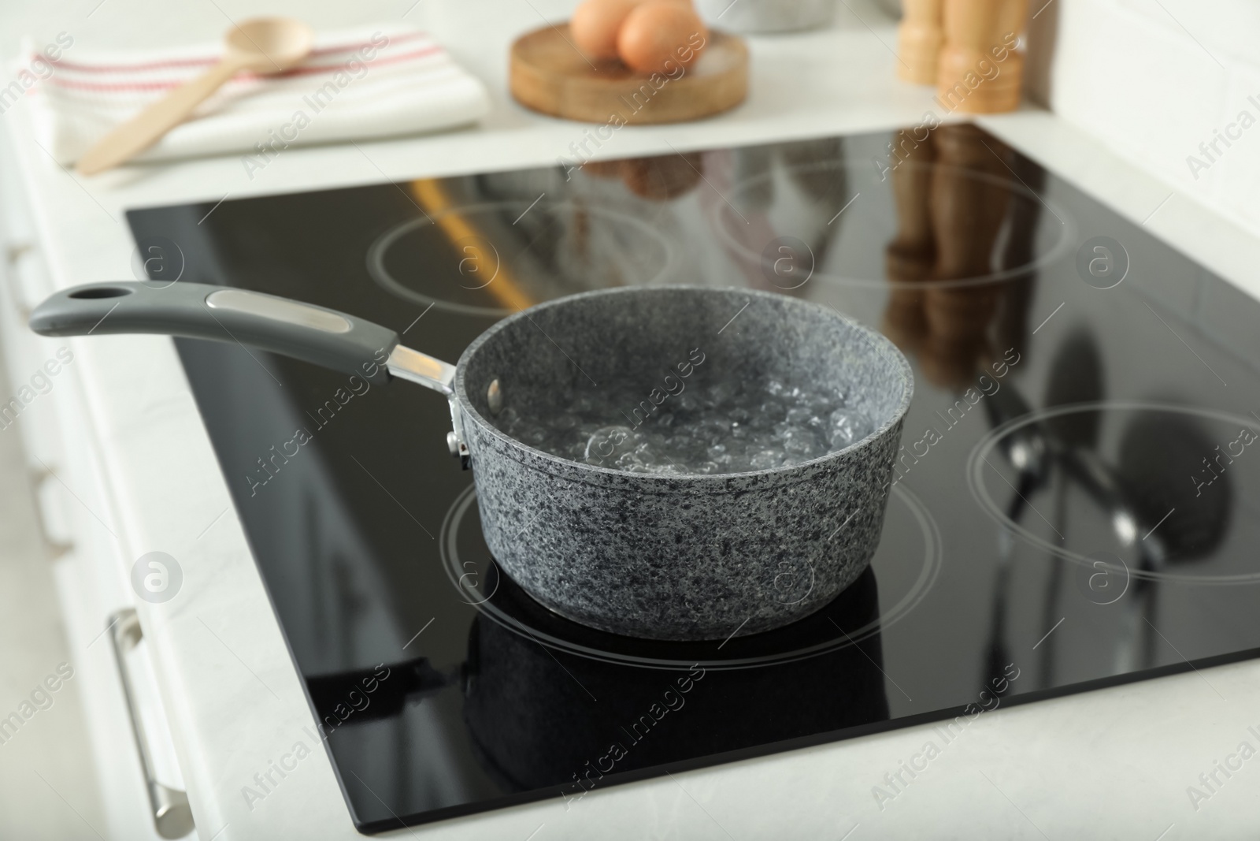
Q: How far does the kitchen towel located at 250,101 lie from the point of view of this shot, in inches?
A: 41.7
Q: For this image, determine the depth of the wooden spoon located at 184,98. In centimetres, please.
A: 101.9
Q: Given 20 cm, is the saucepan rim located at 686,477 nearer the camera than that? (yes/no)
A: No
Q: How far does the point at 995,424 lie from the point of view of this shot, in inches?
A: 29.6
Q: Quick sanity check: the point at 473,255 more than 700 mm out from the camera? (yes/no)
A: Yes
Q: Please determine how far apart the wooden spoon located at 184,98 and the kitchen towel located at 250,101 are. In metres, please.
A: 0.049
